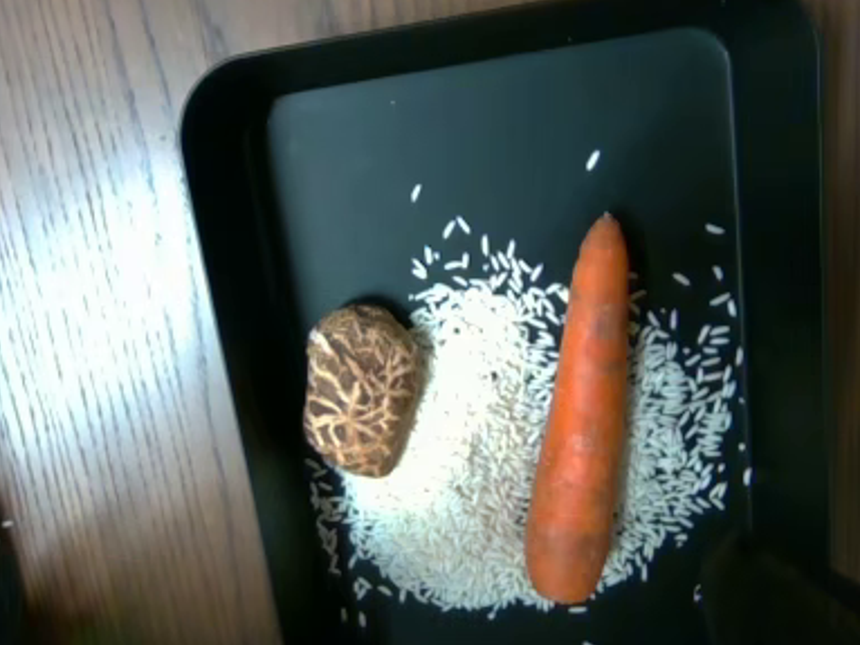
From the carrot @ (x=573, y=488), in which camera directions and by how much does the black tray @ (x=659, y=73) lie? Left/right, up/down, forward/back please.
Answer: Right: 2.5 cm, then up: 13.8 cm, then back: 1.2 cm
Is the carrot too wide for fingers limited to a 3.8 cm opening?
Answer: No
